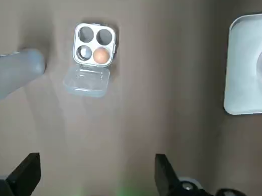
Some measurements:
Q1. alignment move for the egg box at 93,46 in inches? Digits only. Positive means right and up.
A1. [-1.5, 5.0]

Q2. From where this photo was taken, how far away is the egg box at 93,46 in inches? Digits only.
A2. 19.5

